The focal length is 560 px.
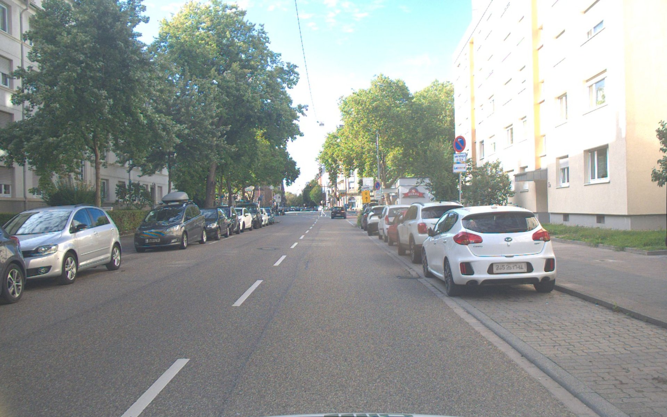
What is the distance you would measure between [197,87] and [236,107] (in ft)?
16.1

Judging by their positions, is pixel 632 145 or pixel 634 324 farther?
pixel 632 145

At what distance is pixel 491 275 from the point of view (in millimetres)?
9053

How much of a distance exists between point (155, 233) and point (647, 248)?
50.6 feet

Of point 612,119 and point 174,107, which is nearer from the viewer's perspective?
point 612,119

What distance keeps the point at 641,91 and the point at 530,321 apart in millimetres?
15566

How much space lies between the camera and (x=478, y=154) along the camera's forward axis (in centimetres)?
4596

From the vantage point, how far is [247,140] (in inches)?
1799

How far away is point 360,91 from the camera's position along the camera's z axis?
78.8 m

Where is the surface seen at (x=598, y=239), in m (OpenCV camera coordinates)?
(7.94, 0.99, 17.20)

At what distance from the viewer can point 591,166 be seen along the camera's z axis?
920 inches

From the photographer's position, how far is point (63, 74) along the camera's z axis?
21.8 metres

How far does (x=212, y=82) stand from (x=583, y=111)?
26819 millimetres

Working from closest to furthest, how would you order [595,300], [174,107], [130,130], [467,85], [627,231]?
[595,300] → [627,231] → [130,130] → [174,107] → [467,85]

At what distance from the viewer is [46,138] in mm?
22693

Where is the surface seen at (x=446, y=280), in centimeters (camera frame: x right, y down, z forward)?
(176, 118, 918)

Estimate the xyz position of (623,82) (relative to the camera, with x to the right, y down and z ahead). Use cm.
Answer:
(1004, -411, 1977)

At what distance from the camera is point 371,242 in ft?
79.6

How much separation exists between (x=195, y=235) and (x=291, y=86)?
30.6m

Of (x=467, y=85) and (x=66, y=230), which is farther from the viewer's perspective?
(x=467, y=85)

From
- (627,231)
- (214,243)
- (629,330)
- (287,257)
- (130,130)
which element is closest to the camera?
(629,330)

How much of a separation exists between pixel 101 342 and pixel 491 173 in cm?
3105

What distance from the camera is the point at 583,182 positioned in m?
23.7
